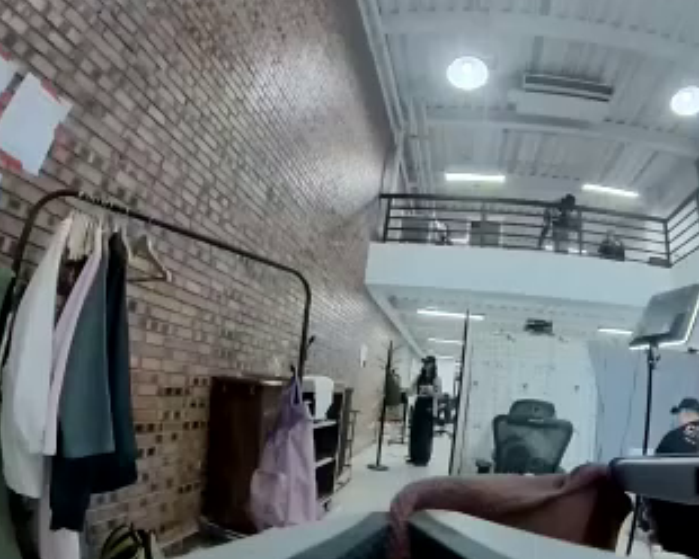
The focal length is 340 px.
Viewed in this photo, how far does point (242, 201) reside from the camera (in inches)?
86.84

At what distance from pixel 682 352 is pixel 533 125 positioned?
4328 mm

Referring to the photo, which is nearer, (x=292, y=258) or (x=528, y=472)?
(x=528, y=472)

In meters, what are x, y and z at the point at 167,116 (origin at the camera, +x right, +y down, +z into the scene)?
(-0.882, -0.812, 1.573)

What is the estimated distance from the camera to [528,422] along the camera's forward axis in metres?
1.84

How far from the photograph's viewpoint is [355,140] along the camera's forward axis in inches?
164.26

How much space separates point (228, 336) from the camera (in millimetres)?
2095

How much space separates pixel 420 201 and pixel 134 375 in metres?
4.84

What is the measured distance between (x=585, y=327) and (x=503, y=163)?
372.0 centimetres

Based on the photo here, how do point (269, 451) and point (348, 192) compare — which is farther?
point (348, 192)

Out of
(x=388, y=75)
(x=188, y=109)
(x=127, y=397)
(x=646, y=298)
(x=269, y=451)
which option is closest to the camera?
(x=127, y=397)

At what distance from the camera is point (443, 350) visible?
22.710 ft

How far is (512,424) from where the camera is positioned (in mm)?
1891

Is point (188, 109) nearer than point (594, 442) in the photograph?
Yes

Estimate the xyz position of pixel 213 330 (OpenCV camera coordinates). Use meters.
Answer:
(-0.807, 0.278, 1.959)

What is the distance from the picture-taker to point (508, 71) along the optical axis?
15.373 ft

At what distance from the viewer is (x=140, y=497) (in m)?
1.34

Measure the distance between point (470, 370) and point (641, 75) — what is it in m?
5.09

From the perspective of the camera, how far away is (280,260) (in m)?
2.70

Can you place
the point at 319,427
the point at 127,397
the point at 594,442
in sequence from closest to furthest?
the point at 127,397
the point at 319,427
the point at 594,442

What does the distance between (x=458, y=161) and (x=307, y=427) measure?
675.9 centimetres

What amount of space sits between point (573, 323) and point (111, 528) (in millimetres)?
5901

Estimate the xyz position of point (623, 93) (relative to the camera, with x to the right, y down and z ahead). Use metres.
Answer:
(4.098, -3.172, 4.186)
